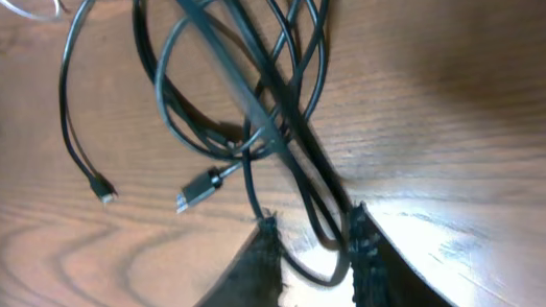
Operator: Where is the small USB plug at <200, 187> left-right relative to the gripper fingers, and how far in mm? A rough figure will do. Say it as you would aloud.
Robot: Seventy-four millimetres left.
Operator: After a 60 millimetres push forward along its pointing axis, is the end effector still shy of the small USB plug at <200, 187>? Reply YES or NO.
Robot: YES.
